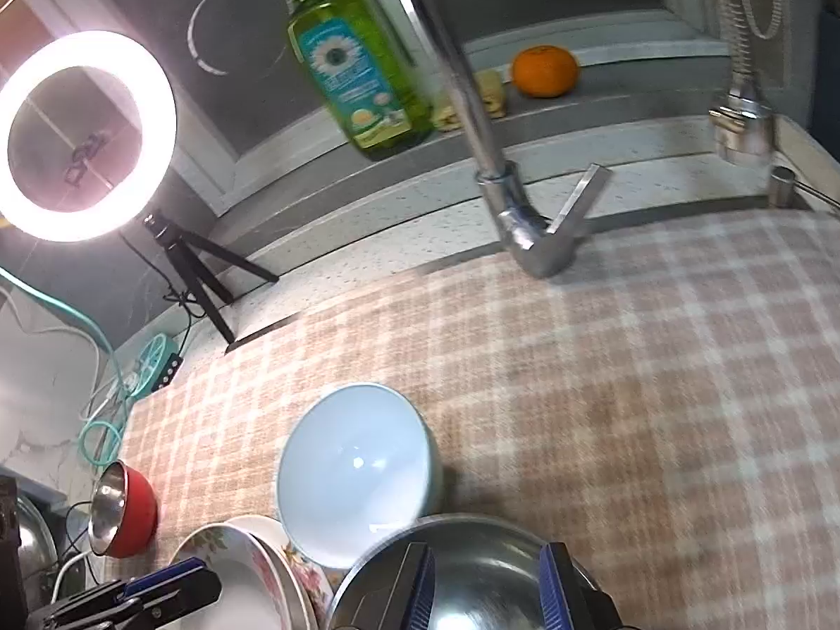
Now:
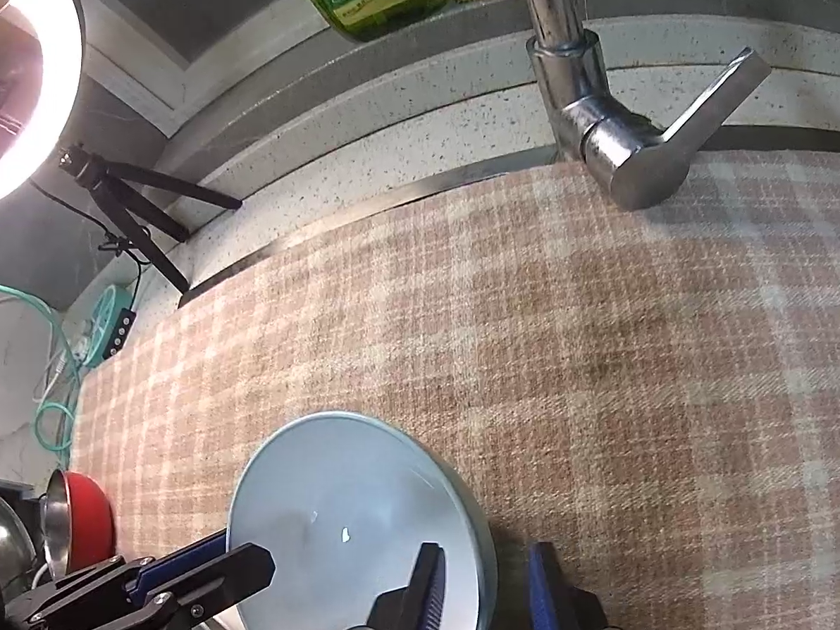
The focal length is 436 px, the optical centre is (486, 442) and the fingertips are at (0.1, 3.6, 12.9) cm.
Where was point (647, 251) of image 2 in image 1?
[548, 303]
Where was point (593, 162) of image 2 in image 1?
[515, 251]
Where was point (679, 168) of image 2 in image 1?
[567, 249]
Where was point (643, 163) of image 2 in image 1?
[541, 249]
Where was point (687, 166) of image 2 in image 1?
[574, 247]
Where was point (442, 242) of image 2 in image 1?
[425, 307]
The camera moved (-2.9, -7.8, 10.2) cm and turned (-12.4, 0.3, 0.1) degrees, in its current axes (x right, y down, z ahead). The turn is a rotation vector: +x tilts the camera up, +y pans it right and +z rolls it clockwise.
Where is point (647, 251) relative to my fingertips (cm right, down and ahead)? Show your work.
Match in image 1: (548, 303)
Lens distortion: too large to triangulate
Estimated depth ~ 17.6 cm
Right of the camera ~ 7.4 cm
Down from the camera ~ -8.7 cm
Offset = (right, down, depth) - fingertips = (7.4, -8.7, 17.6) - (0.1, 3.6, 12.9) = (7.3, -12.3, 4.7) cm
If I closed now, would that point be between the fingertips? no
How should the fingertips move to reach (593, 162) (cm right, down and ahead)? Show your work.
Match in image 1: (515, 251)
Lens distortion: too large to triangulate
Estimated depth ~ 16.7 cm
Right of the camera ~ 5.0 cm
Down from the camera ~ -13.0 cm
Offset = (right, down, depth) - fingertips = (5.0, -13.0, 16.7) - (0.1, 3.6, 12.9) = (4.9, -16.6, 3.8) cm
If I closed now, would that point be between the fingertips? no
